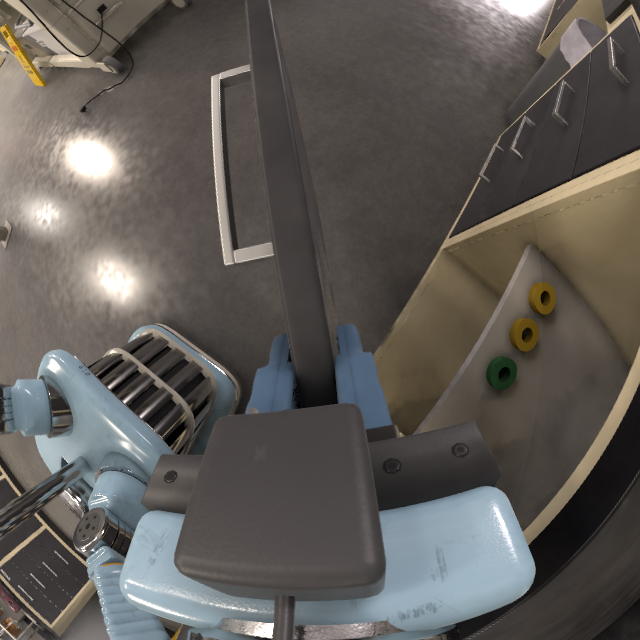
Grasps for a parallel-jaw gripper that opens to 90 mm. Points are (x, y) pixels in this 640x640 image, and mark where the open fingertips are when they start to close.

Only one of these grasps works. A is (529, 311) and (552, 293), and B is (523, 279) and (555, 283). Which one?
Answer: A

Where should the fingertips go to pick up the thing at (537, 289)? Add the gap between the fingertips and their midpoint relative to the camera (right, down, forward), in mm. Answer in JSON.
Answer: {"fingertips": [[539, 276], [539, 319]], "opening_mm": 81, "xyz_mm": [415, -41, 423]}

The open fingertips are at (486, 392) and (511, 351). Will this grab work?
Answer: Yes

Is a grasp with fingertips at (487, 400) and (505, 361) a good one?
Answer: No

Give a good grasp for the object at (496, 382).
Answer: [[490, 391], [509, 352]]

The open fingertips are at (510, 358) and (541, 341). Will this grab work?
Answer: No

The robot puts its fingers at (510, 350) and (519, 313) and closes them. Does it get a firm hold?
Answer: Yes

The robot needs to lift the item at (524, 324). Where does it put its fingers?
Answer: [[517, 354], [526, 312]]

